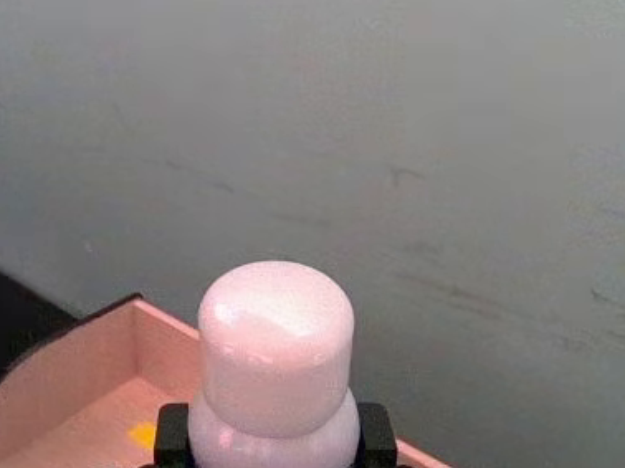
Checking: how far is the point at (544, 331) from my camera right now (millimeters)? 337 millimeters
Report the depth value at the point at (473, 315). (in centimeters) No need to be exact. 36 centimeters
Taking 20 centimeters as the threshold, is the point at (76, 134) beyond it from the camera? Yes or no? yes
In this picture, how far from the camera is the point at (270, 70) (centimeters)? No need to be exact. 37 centimeters
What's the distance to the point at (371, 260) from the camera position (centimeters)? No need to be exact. 38 centimeters
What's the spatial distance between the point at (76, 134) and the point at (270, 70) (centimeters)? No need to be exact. 21 centimeters
